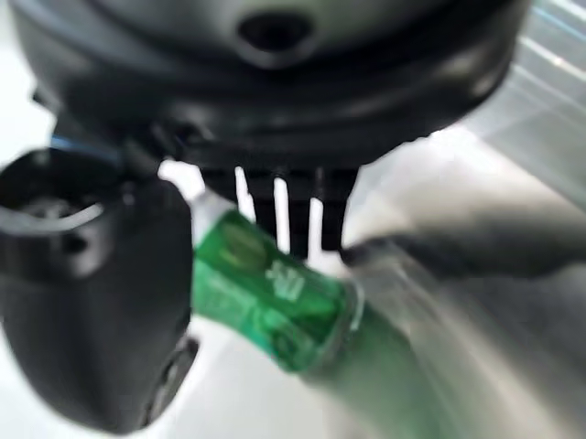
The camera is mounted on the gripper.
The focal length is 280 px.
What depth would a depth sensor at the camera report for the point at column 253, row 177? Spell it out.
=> One hundred twenty-six millimetres
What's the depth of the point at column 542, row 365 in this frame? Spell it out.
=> One hundred six millimetres
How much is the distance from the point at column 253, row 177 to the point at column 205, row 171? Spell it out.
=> Twenty-two millimetres
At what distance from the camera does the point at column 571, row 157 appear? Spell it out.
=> One hundred twenty millimetres
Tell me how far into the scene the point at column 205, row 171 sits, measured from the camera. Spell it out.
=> One hundred fourteen millimetres
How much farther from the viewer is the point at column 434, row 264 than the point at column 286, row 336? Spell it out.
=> Thirty-two millimetres
